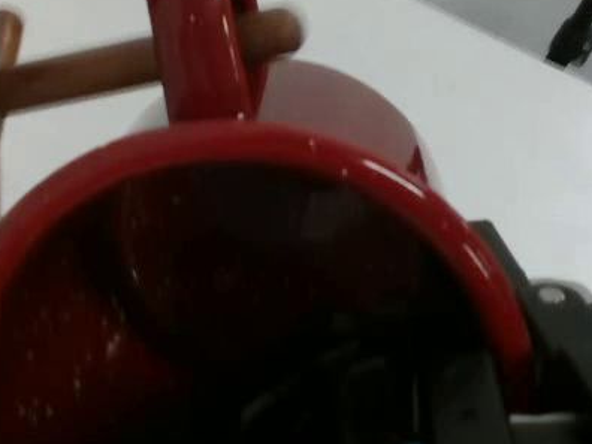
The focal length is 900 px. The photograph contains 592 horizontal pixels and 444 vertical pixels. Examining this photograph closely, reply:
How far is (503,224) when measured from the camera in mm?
536

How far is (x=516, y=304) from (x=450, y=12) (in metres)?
1.042

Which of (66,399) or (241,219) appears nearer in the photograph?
(66,399)

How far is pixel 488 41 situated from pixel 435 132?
0.116 metres

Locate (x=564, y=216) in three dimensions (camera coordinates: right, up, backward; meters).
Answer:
(0.164, 0.004, -0.552)

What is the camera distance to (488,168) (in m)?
0.562

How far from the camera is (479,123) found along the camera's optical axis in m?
0.586

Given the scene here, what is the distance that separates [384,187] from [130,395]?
0.273 ft

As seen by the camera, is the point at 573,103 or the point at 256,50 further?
the point at 573,103

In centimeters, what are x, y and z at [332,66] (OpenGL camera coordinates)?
(2.4, 10.1, -58.0)

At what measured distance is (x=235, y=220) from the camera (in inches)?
7.73

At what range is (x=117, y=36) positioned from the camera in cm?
54.1

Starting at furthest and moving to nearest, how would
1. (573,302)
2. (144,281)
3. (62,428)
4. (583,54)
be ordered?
(583,54), (144,281), (62,428), (573,302)

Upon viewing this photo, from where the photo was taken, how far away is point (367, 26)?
24.24 inches

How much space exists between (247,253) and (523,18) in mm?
993

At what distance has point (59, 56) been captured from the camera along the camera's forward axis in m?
0.165

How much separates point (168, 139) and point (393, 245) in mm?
80

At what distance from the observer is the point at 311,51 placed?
586mm

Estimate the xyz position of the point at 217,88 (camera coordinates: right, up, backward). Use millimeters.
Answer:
(-12, 20, -138)

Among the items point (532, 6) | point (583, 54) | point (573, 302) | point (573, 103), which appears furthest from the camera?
point (532, 6)

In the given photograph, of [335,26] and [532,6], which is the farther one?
[532,6]

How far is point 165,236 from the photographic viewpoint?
19.5 cm

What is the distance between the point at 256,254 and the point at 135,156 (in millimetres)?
74
